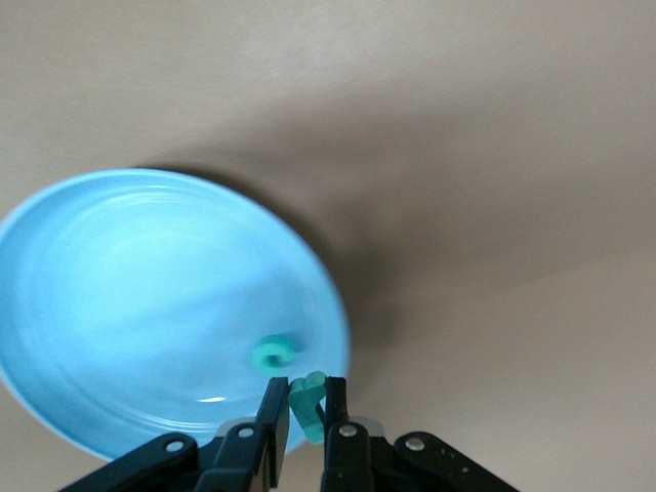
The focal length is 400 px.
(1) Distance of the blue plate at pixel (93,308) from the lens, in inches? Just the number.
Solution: 9.0
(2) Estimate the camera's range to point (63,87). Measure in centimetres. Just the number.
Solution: 18.9
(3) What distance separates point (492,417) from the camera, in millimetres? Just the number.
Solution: 264
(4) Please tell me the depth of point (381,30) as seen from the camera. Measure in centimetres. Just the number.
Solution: 17.9
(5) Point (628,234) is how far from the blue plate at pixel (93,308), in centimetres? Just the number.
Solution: 30.5
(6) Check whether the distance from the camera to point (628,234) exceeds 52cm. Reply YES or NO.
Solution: NO
